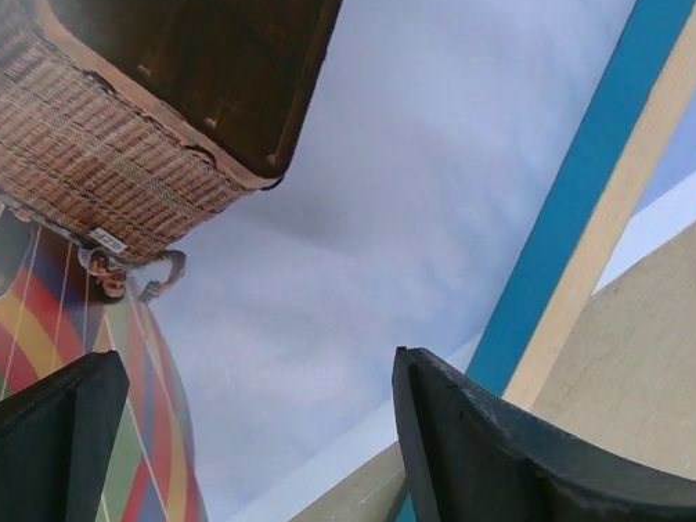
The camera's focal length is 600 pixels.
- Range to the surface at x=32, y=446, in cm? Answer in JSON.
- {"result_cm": 9.2}
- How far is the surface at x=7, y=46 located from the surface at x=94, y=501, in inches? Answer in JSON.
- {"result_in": 4.2}
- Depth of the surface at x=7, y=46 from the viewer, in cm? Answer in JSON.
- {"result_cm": 13.2}
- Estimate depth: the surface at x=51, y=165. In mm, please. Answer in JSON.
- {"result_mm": 145}
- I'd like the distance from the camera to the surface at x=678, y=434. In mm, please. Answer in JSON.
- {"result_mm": 277}
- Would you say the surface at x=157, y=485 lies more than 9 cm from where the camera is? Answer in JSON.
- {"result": true}
